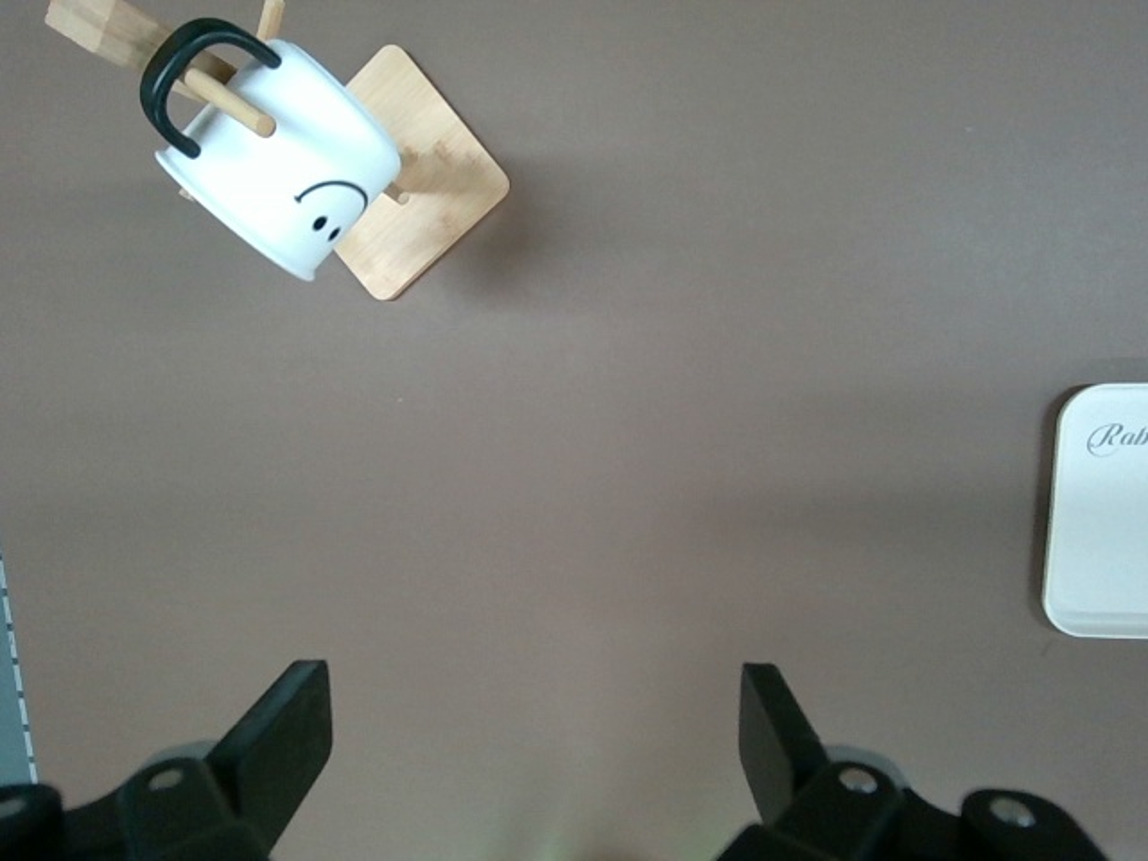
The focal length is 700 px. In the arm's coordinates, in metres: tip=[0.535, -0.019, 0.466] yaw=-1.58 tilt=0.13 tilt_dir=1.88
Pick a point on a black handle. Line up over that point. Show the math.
Black handle: pixel (198, 34)
Where the gripper would land: (632, 439)
Gap right in the image ~ -0.169 m
Gap up in the image ~ 0.219 m
Image right, in the arm's axes = (cos(yaw), sin(yaw)) = (cos(-1.58), sin(-1.58)) = (-0.009, -1.000)
Image up, in the arm's axes = (-sin(yaw), cos(yaw)) = (1.000, -0.009)
Move = gap right * image right + gap up * image up = -0.169 * (-0.009, -1.000) + 0.219 * (1.000, -0.009) = (0.221, 0.167) m
New position = tip + move = (0.535, -0.019) + (0.221, 0.167) = (0.756, 0.148) m
Length of the move = sqrt(0.221**2 + 0.167**2) = 0.277 m
Lined up before the move (within 0.02 m)? 0.277 >= 0.02, so no
